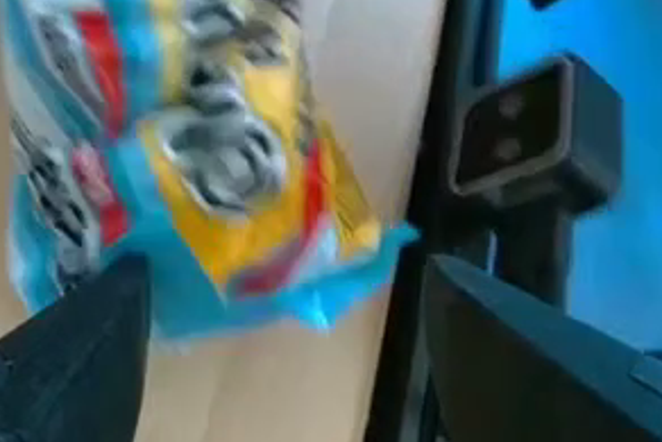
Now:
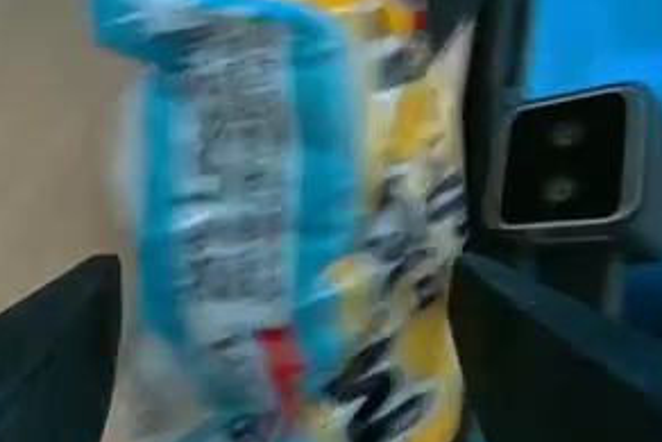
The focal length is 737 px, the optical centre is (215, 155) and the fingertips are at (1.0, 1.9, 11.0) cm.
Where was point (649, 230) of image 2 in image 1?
[584, 169]
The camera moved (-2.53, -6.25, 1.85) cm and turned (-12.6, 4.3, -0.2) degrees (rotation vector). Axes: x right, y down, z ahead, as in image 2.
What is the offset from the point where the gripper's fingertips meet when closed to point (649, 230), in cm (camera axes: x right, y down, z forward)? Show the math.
In image 1: (584, 169)
Lens distortion: small
Without the rotation = (584, 169) rotated by (12.6, -4.3, 0.2) degrees = (524, 8)
Shift in y = 8 - 230 = -222 px
Pixels from centre = 8 - 155 = -147 px
Depth = (focal length * move down - pixels from centre * move ahead) / shift = (737 * (-6.25) - (-147) * 1.85) / (-222) = (-4606.25 - (-271.95)) / (-222) = -4334.3 / (-222) = 19.5 cm
Right of the camera = (x - centre x) * depth / focal length = (649 - 215) * 19.5 / 737 = 11.5 cm
Down from the camera = (y - centre y) * depth / focal length = (230 - 155) * 19.5 / 737 = 2.0 cm
Offset = (right, down, depth) - fingertips = (11.5, 2.0, 19.5) - (1.0, 1.9, 11.0) = (10.5, 0.1, 8.5) cm
Between the fingers? no
